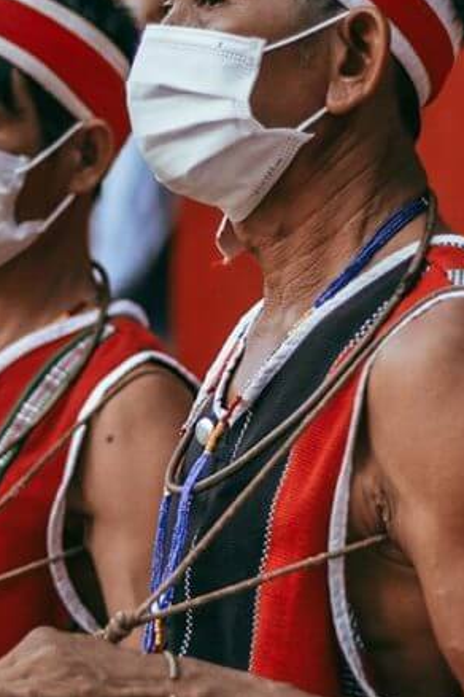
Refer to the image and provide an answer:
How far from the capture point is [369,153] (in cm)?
527

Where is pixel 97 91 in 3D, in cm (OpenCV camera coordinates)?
(-20, -38, 664)

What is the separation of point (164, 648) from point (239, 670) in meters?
0.34

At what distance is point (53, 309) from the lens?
652cm

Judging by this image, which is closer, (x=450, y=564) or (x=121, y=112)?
(x=450, y=564)

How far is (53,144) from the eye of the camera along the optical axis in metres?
6.56

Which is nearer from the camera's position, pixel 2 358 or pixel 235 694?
pixel 235 694

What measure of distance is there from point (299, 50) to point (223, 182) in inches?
7.5

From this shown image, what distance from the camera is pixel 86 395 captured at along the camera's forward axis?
6087 mm

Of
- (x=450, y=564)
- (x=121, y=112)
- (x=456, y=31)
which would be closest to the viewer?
(x=450, y=564)

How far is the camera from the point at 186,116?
17.3ft

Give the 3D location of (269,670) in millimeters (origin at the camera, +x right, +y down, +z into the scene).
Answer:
(40, 342, 4833)

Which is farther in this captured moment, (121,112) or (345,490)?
(121,112)

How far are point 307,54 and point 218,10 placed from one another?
138 mm

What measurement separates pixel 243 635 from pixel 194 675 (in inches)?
13.9

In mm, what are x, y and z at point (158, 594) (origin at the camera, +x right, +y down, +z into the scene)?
(-83, 276, 5097)

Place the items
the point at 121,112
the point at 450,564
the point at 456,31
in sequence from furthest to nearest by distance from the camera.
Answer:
1. the point at 121,112
2. the point at 456,31
3. the point at 450,564

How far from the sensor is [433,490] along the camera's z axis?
4.63m

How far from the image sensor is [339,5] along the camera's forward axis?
522cm

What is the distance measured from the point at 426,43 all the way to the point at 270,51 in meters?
0.20

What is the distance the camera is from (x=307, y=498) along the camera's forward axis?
4869mm

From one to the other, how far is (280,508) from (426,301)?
0.28 meters

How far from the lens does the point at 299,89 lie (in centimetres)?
522
